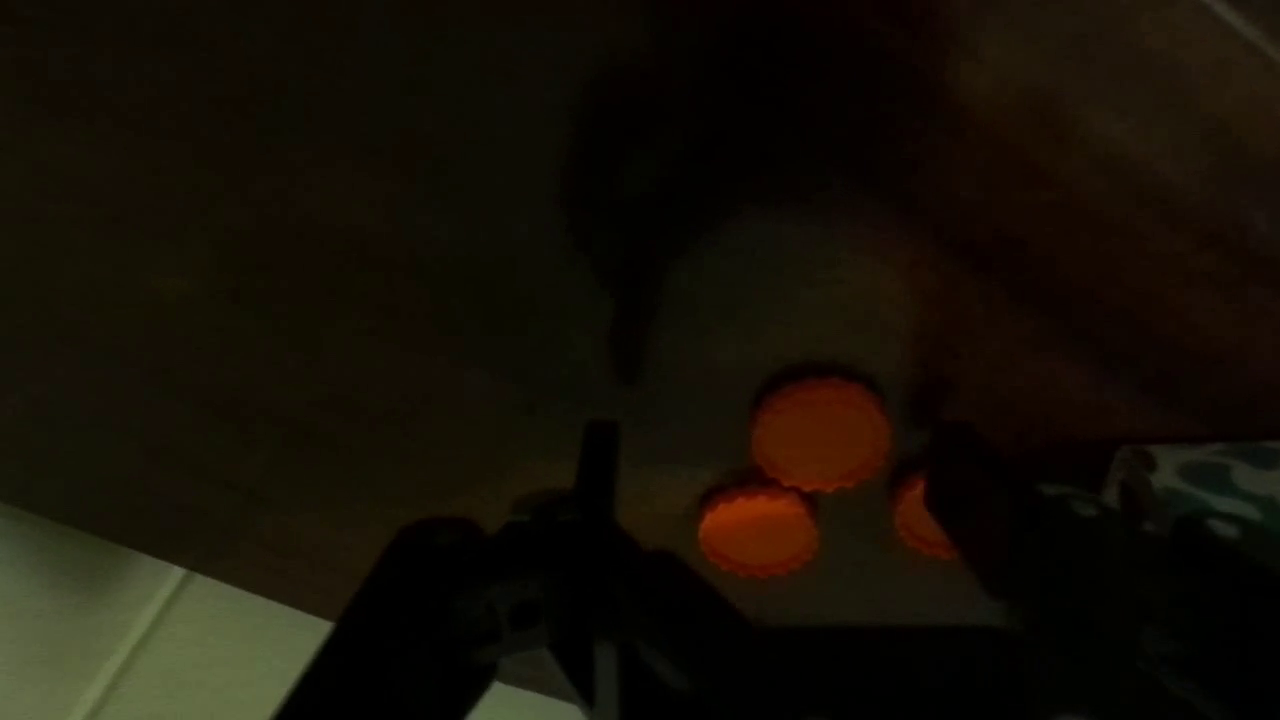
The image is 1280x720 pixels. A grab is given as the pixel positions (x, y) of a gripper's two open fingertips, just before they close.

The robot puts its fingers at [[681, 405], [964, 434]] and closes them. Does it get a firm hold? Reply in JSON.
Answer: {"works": true}

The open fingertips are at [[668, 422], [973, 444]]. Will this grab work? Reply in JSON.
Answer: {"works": true}

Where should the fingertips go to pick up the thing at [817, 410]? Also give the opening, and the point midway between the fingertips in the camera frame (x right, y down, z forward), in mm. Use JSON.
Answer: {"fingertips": [[703, 434], [941, 417]], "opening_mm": 53, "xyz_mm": [40, 14, 168]}

